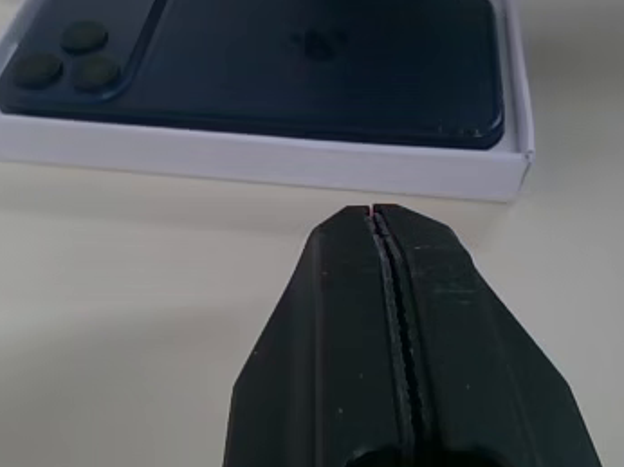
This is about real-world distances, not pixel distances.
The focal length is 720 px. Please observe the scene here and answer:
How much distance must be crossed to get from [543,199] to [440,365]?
0.519 feet

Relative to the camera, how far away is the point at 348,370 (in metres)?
0.065

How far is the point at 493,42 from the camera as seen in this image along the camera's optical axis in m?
0.223

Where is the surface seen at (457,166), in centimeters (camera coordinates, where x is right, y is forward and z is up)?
(4.1, 19.9, 1.9)

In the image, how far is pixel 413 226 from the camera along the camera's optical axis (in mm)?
84

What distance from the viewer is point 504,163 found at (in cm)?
19.7

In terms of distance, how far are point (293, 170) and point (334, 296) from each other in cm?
13.7

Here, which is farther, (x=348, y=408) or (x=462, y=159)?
(x=462, y=159)

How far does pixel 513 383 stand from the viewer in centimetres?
6.5

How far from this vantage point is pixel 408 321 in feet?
0.227

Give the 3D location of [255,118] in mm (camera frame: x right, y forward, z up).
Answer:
(-16, 201, 33)

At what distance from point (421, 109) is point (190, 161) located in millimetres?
69

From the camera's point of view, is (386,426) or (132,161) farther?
(132,161)

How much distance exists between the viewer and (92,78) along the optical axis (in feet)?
0.677

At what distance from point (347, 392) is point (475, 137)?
0.147 meters

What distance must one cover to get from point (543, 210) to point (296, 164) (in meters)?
0.073

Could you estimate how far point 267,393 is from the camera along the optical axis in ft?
0.217

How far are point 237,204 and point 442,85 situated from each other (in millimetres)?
70

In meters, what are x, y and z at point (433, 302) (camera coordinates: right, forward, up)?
(0.012, 0.071, -0.007)

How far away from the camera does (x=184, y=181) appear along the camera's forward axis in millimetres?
213

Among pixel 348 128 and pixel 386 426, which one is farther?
pixel 348 128
